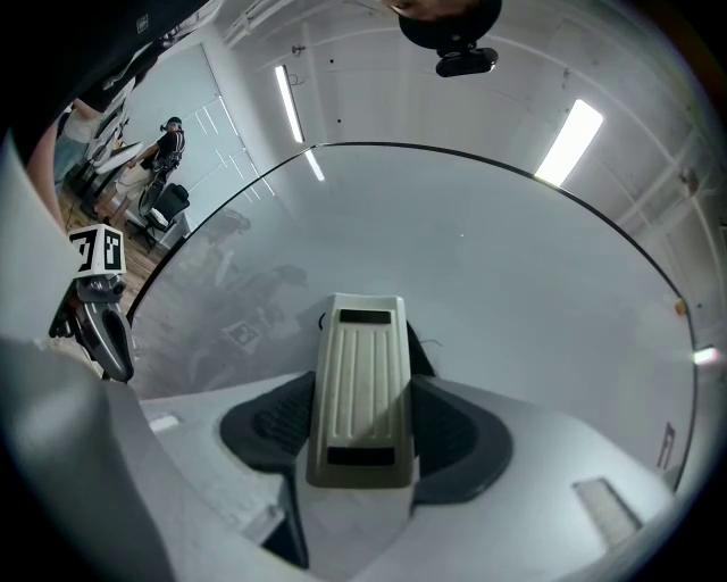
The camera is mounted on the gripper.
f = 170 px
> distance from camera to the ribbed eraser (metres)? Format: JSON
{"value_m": 0.084}
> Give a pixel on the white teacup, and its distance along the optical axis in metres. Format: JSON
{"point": null, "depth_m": null}
